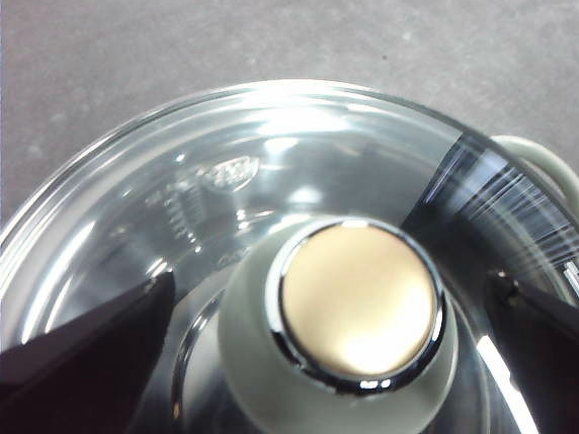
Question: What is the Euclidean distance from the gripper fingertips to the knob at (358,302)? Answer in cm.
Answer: 2 cm.

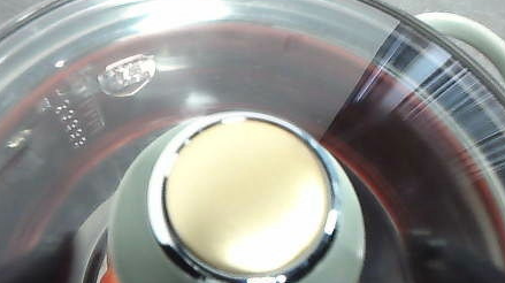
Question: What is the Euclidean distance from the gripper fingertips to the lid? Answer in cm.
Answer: 11 cm.

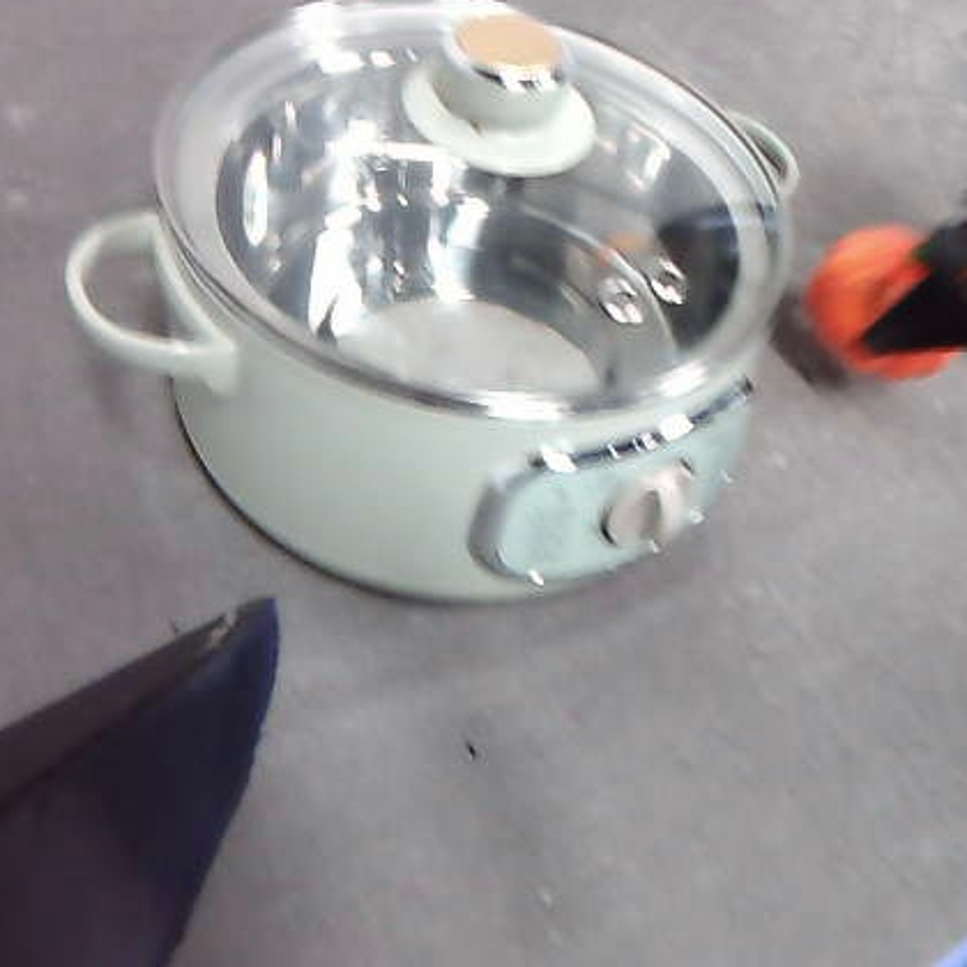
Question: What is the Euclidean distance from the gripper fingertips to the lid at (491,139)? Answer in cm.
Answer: 27 cm.

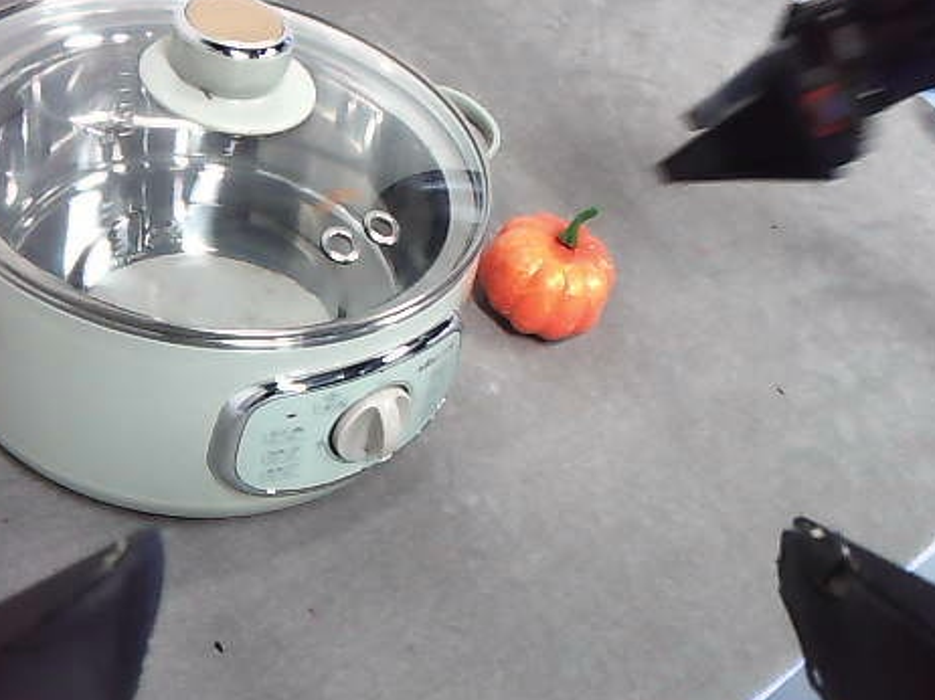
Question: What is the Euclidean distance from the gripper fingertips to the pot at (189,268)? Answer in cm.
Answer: 42 cm.

